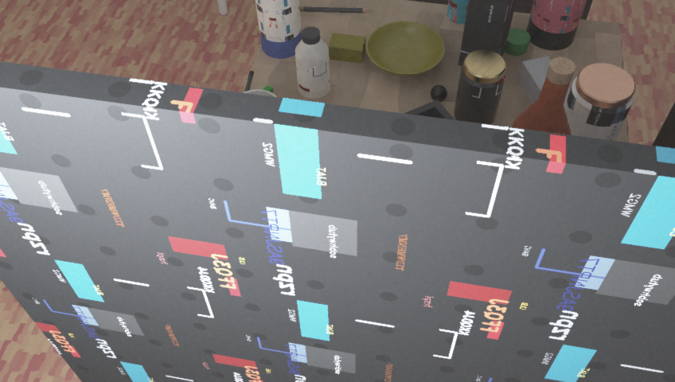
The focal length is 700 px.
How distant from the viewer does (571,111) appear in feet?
3.45

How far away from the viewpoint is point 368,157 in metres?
0.39

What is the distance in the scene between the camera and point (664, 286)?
0.43 metres

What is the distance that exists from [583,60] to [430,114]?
0.40m

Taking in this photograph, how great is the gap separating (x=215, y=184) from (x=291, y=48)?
87.8cm

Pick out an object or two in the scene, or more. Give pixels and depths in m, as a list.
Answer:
- block (347, 48): 1.255 m
- jar (480, 87): 1.092 m
- bowl (405, 48): 1.294 m
- pen (333, 9): 1.357 m

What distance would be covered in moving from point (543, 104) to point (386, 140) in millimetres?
555

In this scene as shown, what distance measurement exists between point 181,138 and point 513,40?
0.98m

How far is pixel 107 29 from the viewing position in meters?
2.28

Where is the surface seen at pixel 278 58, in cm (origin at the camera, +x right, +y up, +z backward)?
(-10.9, 24.3, -128.7)

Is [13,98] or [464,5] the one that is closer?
[13,98]

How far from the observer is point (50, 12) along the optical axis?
7.682ft

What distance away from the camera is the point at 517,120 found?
92.0 cm

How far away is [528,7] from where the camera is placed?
1737 millimetres

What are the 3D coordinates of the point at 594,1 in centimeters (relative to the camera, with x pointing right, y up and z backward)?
(85.4, 63.1, -233.3)

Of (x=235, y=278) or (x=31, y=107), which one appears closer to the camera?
(x=31, y=107)

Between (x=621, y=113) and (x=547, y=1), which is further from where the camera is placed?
(x=547, y=1)

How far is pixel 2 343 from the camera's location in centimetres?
162.2
